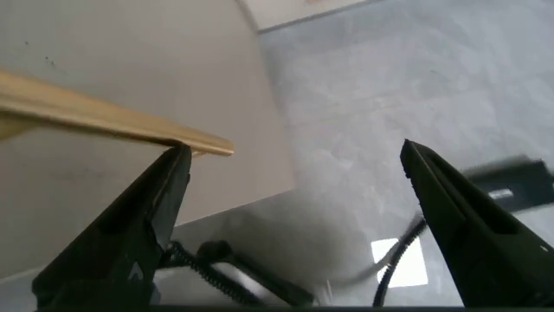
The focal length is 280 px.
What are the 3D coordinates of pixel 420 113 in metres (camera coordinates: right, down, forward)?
(0.350, -0.100, 0.685)

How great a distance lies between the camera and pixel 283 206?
742 mm

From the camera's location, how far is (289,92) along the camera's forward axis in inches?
29.42

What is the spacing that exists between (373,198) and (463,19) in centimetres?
47.0

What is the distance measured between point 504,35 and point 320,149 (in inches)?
19.35

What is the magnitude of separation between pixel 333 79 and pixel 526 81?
1.449 ft

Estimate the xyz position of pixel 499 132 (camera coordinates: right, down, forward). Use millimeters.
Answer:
(511, -53, 644)

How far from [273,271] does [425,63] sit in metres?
0.652

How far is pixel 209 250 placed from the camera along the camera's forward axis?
655 millimetres

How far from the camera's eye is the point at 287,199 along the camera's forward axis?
2.427 feet

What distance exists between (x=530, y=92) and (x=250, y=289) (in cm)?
77.0

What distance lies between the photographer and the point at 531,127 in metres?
0.630

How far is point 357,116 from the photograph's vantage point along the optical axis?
72.5 cm

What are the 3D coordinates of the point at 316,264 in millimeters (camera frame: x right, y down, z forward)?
(104, 282, 728)

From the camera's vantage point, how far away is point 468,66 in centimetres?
67.1

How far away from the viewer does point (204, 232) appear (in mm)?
784

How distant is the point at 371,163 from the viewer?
27.55 inches

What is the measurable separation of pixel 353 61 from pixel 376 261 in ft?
1.660
